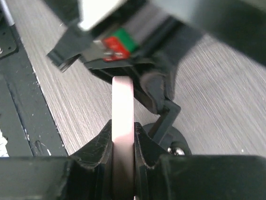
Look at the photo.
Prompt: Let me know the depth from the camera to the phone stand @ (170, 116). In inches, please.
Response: 6.4 in from the camera.

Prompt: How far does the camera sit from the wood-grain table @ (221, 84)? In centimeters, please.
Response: Roughly 36.4 cm from the viewpoint.

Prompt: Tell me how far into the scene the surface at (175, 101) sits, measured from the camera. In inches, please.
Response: It's 14.1 in away.

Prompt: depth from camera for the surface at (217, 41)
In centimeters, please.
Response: It's 38.5 cm away.

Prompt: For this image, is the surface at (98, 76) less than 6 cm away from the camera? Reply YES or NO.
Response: NO

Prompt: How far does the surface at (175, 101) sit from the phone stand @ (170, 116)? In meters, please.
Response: They're about 0.202 m apart.

